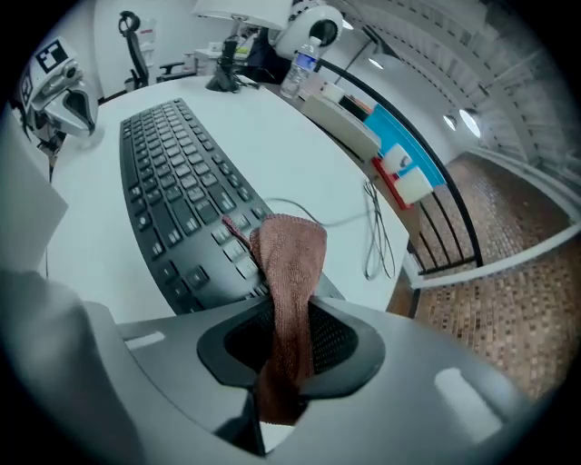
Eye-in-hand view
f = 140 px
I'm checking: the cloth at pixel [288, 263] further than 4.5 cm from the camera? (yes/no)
yes
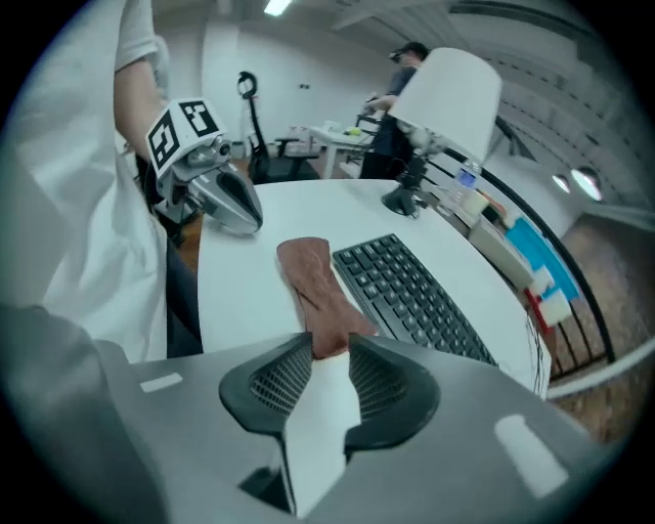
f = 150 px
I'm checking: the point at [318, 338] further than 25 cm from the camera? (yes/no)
no
